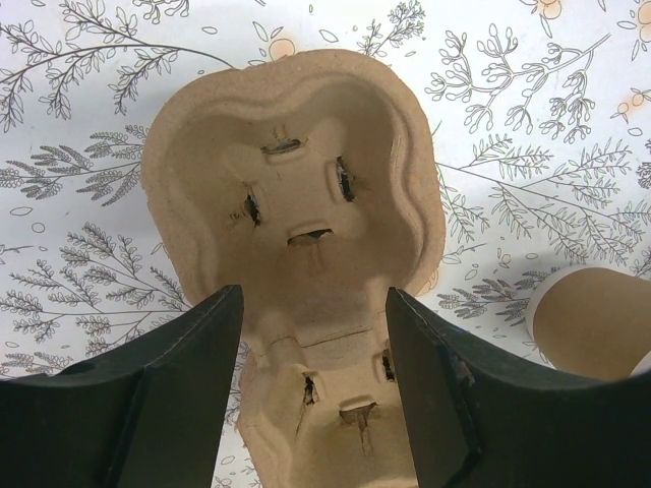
closer one? the surface at 382,317 / the surface at 233,331 the surface at 233,331
Estimate the real-world distance between the surface at 623,157 and the surface at 233,331. Round it. 24 cm
The surface at 623,157 — depth? Round it. 23 cm
Estimate depth: the surface at 269,32. Round it. 19 cm
What's the depth of the surface at 582,305 in this frame? Round it. 21 cm
